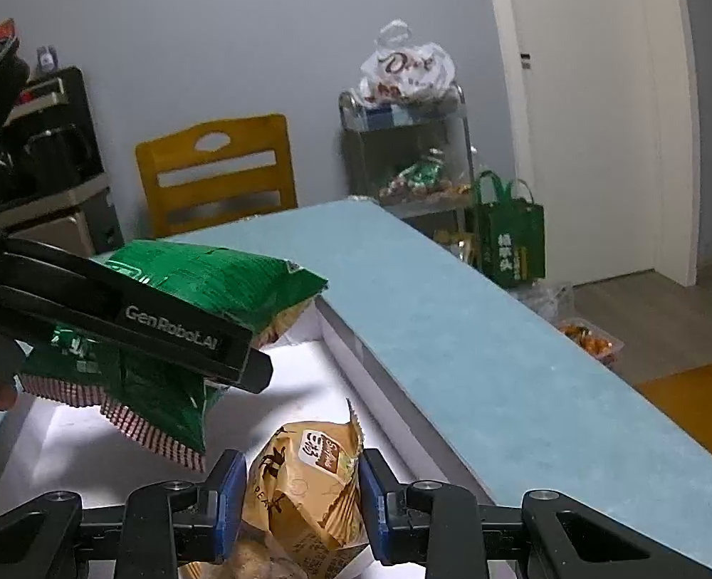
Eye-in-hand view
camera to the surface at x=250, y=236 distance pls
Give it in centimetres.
63.7 centimetres
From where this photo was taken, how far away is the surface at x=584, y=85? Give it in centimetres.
172.4 centimetres
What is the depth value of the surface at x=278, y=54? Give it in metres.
1.412 metres
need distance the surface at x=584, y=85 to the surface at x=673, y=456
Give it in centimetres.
188.2 centimetres
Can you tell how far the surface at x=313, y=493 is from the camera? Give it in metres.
0.127 metres
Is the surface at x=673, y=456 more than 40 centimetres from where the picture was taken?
no
